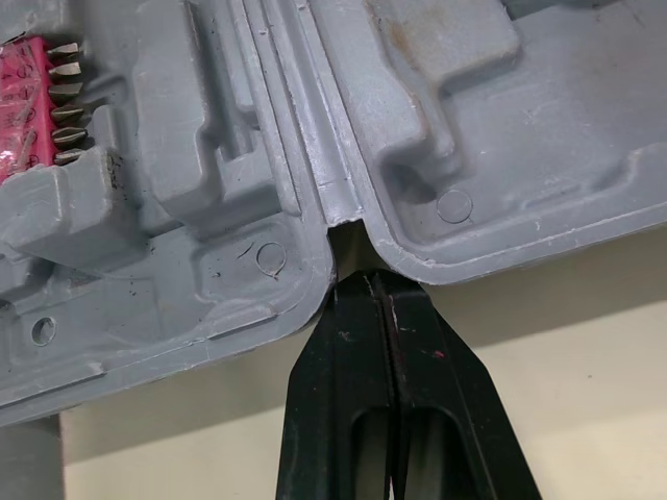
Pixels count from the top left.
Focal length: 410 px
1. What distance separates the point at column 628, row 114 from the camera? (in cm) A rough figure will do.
Maybe 9 cm.
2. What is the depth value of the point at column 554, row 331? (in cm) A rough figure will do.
Roughly 9 cm from the viewpoint.
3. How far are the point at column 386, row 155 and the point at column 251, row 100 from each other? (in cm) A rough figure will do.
approx 4 cm
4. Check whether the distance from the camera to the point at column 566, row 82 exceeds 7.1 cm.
yes
